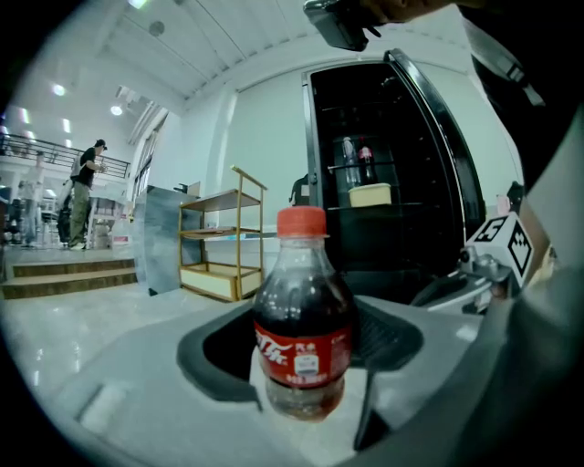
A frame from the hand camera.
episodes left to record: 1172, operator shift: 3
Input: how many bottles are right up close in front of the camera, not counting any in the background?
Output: There is one bottle right in front of the camera.
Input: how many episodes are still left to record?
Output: 1172 episodes
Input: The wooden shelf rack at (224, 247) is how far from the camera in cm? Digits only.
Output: 105.1
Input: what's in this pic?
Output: A red-capped cola bottle sits up close at the gripper, with an open black cabinet and a gold-framed rack behind it.
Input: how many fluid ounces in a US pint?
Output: 16 fluid ounces
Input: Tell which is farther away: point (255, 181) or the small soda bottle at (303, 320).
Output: point (255, 181)
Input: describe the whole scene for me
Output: A fisheye view of a bright white room, with a dark cola bottle with a red cap and red label at the gripper. Behind it are a gold-framed shelf rack and an open black cabinet with bottles inside, and a cube with black-and-white markers is on the right. People stand beyond some steps on the left, and a hand holds a dark device at the top.
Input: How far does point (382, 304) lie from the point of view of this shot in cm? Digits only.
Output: 6.7
